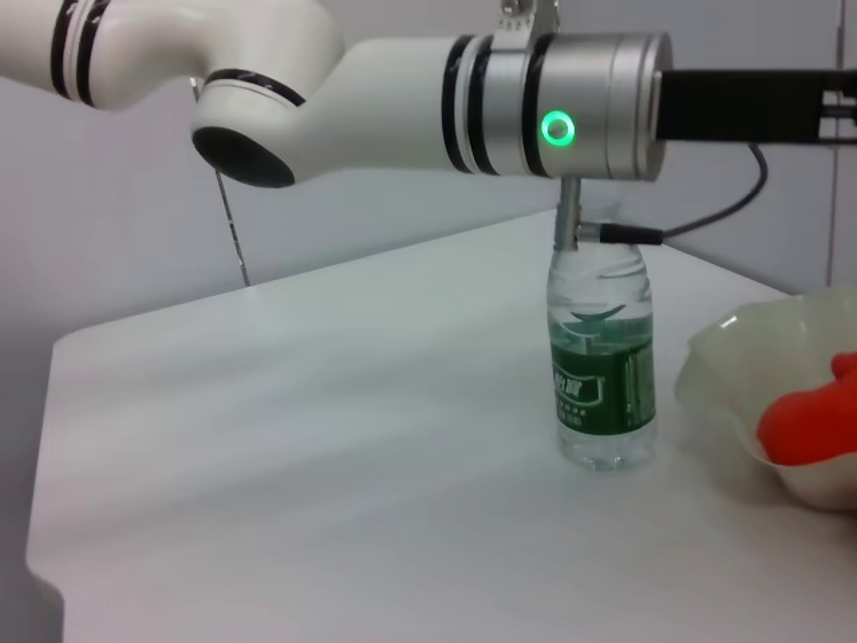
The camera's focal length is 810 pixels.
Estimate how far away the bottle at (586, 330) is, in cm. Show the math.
True span ≈ 5.8 cm
Endpoints: (549, 332), (652, 328)
Apparent span = √((652 − 549)² + (332 − 328)²) = 103 px
Depth = focal length × true span / apparent span = 810 × 5.8 / 103 = 45.6 cm
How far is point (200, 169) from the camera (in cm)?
82.7
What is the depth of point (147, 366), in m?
0.726
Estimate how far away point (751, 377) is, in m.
0.517
